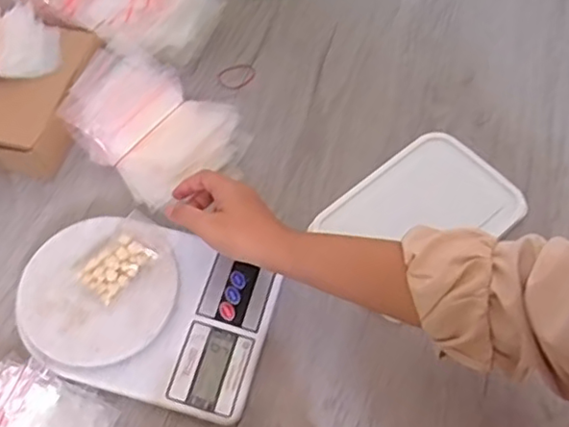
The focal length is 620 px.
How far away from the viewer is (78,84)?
0.61 m

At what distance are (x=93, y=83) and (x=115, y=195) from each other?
0.12 m

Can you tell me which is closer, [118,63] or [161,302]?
[161,302]

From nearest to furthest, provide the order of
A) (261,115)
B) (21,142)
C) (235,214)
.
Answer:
1. (235,214)
2. (21,142)
3. (261,115)

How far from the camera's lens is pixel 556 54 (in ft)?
2.26

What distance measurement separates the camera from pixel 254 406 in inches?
19.86

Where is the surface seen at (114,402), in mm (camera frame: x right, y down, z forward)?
(-139, 155, 511)

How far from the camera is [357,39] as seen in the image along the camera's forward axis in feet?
2.23

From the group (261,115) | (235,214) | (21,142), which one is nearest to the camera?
(235,214)

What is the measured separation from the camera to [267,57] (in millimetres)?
702

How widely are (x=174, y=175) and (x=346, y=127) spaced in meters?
0.19

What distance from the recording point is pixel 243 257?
483mm

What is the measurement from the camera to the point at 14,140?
0.59 meters

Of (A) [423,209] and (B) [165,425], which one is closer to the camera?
(B) [165,425]

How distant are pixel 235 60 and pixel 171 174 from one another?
0.655 ft

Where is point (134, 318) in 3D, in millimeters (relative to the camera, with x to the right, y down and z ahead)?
(-125, 87, 515)

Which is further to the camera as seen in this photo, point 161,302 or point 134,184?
point 134,184

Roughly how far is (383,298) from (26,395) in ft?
0.97

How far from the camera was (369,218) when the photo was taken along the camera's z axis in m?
0.59

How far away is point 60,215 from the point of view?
0.61m

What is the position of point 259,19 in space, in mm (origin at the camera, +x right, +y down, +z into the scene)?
(-30, -225, 723)

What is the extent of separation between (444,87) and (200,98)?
262mm

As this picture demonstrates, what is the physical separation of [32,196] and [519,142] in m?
0.50
